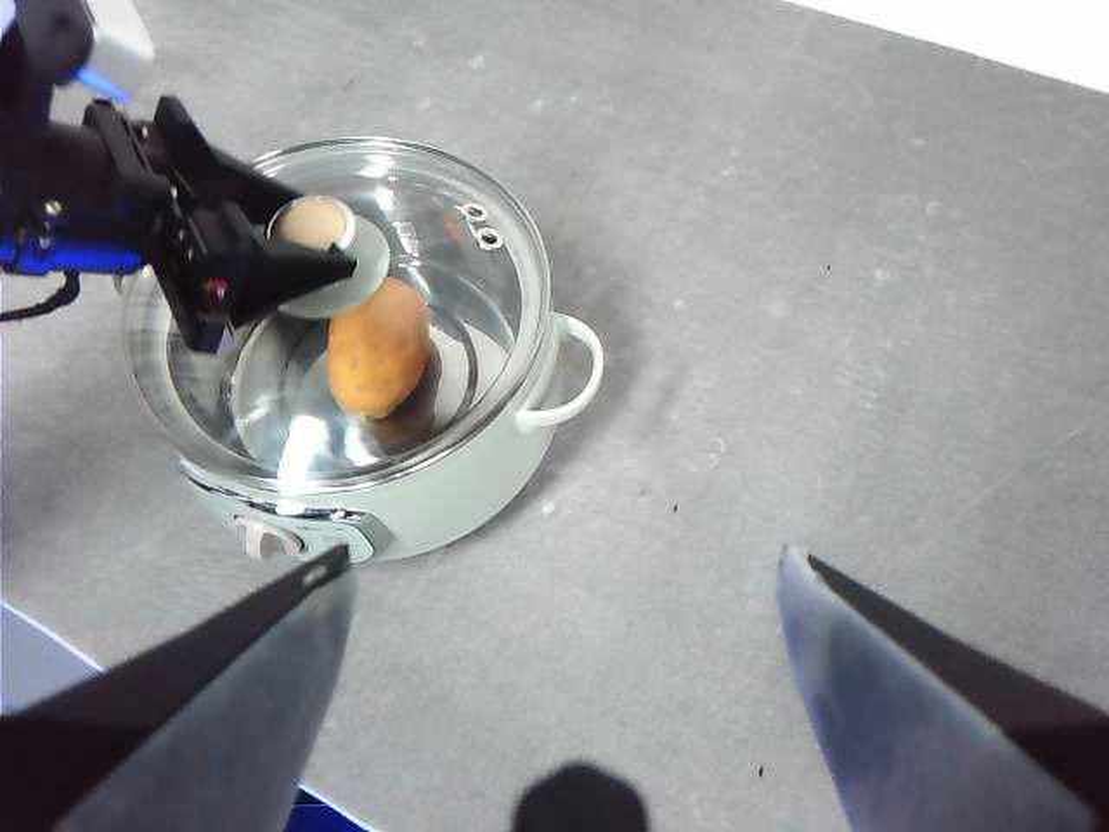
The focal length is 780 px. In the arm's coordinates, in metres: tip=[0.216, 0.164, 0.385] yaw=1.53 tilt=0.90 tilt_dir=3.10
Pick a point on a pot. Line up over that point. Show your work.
Pot: at (435, 487)
Spot straight below the gripper: (558, 783)
Offset right in the image ≈ -0.067 m
Offset up in the image ≈ 0.133 m
Image right, in the arm's axes = (cos(yaw), sin(yaw)) = (cos(1.53), sin(1.53)) = (0.041, 0.999)
Image up, in the arm's axes = (-sin(yaw), cos(yaw)) = (-0.999, 0.041)
Move = offset right × image right + offset up × image up = -0.067 × (0.041, 0.999) + 0.133 × (-0.999, 0.041) = (-0.136, -0.061) m
New position = tip + move = (0.216, 0.164) + (-0.136, -0.061) = (0.080, 0.103) m
Distance to move = √((-0.136)² + (-0.061)²) = 0.149 m
Already lined up (within 0.02 m)? 0.149 ≥ 0.02, so no
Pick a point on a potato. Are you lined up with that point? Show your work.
Potato: at (378, 347)
Spot straight below the gripper: (558, 783)
Offset right in the image ≈ -0.109 m
Offset up in the image ≈ 0.224 m
Image right, in the arm's axes = (cos(yaw), sin(yaw)) = (cos(1.53), sin(1.53)) = (0.041, 0.999)
Image up, in the arm's axes = (-sin(yaw), cos(yaw)) = (-0.999, 0.041)
Move = offset right × image right + offset up × image up = -0.109 × (0.041, 0.999) + 0.224 × (-0.999, 0.041) = (-0.228, -0.100) m
New position = tip + move = (0.216, 0.164) + (-0.228, -0.100) = (-0.012, 0.064) m
Distance to move = √((-0.228)² + (-0.100)²) = 0.249 m
Lined up (within 0.02 m)? 0.249 ≥ 0.02, so no
